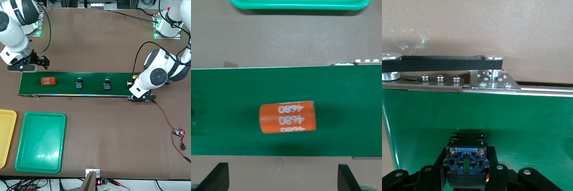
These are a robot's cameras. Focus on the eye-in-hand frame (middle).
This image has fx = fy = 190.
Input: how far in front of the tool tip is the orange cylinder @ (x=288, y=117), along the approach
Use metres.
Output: 0.106
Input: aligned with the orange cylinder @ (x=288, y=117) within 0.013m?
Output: No
